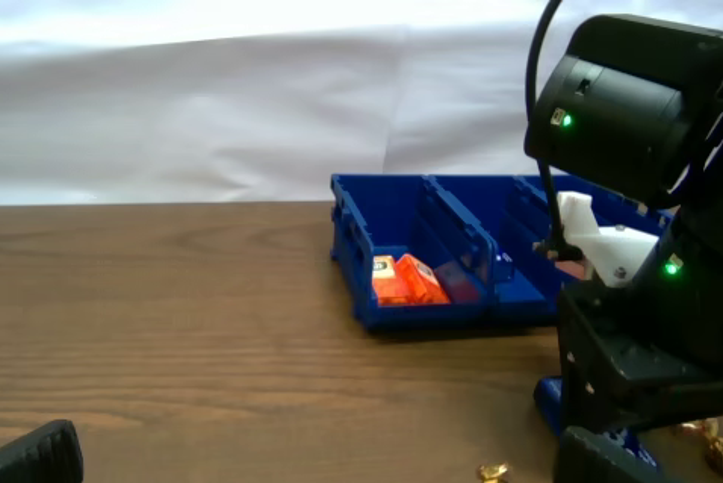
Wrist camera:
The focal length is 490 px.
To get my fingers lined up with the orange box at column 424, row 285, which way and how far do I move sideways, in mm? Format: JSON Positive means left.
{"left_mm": -79}

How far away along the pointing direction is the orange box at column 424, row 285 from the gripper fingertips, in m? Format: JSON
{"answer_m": 0.297}

